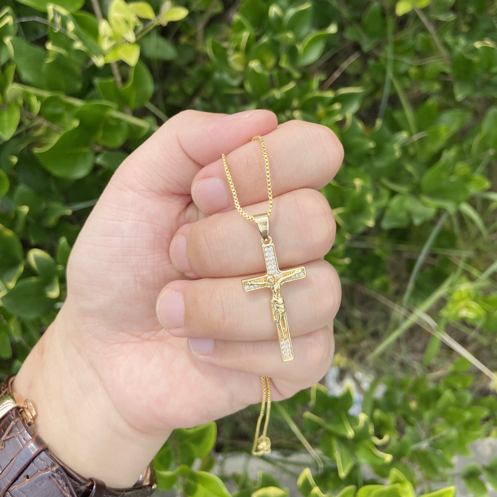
Tell me the width of the crucifix pendant at 274,286 in the real world. I need it in m. No need to be exact. Reply in plain English.

The crucifix pendant at 274,286 is approximately 0.02 m in width.

How long is the crucifix pendant at 274,286 in reality, in m? No need to be exact. Reply in plain English.

In the real world, the longest dimension of the crucifix pendant at 274,286 is about 0.05 m.

Give me the depth of the crucifix pendant at 274,286. I need it in m. No need to be exact. Reply in plain English.

From where the picture was taken, the crucifix pendant at 274,286 is about 0.19 m away.

